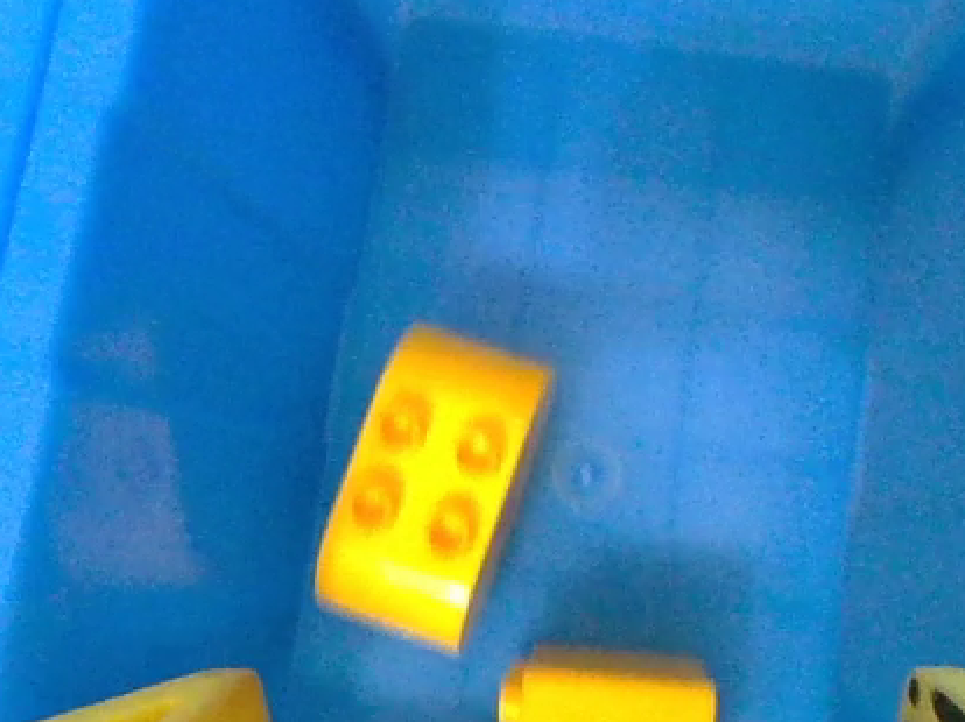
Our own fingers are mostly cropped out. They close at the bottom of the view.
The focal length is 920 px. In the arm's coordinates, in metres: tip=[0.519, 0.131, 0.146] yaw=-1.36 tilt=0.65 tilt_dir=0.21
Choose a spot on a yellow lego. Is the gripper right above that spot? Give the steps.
Yellow lego: at (437, 469)
Spot straight below the gripper: (583, 623)
Error right in the image ≈ -0.028 m
Error up in the image ≈ 0.033 m
Image right, in the arm's axes = (cos(yaw), sin(yaw)) = (cos(-1.36), sin(-1.36)) = (0.209, -0.978)
Image up, in the arm's axes = (-sin(yaw), cos(yaw)) = (0.978, 0.209)
Move = error right × image right + error up × image up = -0.028 × (0.209, -0.978) + 0.033 × (0.978, 0.209) = (0.026, 0.034) m
Target = tip + move = (0.519, 0.131) + (0.026, 0.034) = (0.545, 0.165) m
Distance to move = √(0.026² + 0.034²) = 0.043 m
Lined up (within 0.02 m)? 0.043 ≥ 0.02, so no
